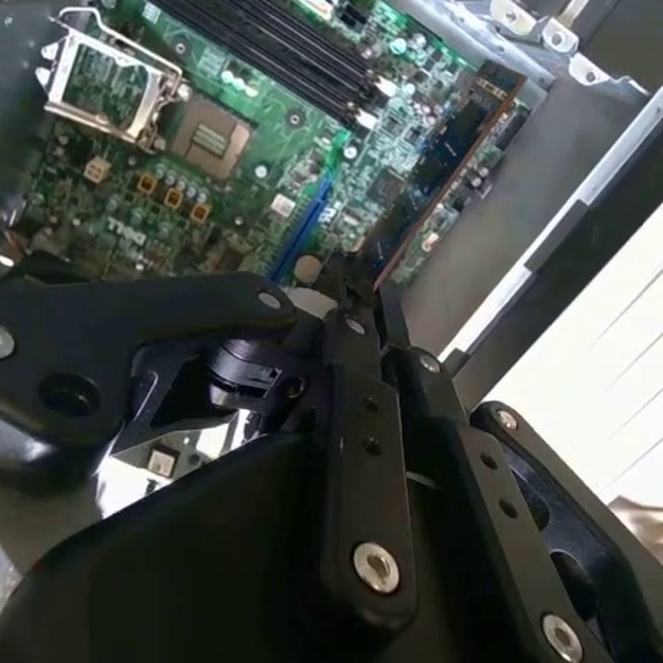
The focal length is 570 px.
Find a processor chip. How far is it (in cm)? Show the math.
Location: (214, 137)
Opposite edges: (181, 120), (239, 156)
Size in pixels = sqrt((239 - 181)**2 + (156 - 120)**2) = 68 px
Real size ~ 3.9 cm
Depth = focal length * real size / size in pixels = 570 * 3.9 / 68 = 32.7 cm
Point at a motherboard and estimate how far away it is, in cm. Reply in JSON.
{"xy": [280, 150], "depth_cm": 35.2}
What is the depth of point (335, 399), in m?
0.090
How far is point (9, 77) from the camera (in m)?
0.284
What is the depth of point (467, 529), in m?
0.078
